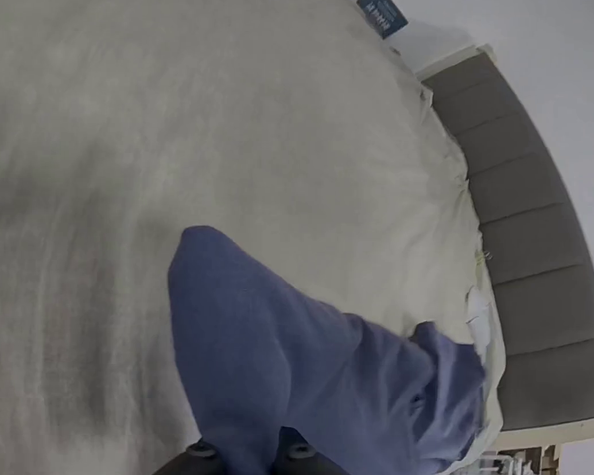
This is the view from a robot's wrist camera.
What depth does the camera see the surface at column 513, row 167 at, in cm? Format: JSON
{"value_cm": 74.0}

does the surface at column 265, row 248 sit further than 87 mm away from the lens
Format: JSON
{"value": true}

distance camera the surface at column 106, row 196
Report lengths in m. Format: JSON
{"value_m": 0.129}

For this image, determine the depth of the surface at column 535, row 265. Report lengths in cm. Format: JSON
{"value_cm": 62.1}

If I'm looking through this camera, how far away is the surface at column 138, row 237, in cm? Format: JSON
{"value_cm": 13.6}

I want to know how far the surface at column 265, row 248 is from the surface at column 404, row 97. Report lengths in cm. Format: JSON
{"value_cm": 63.2}

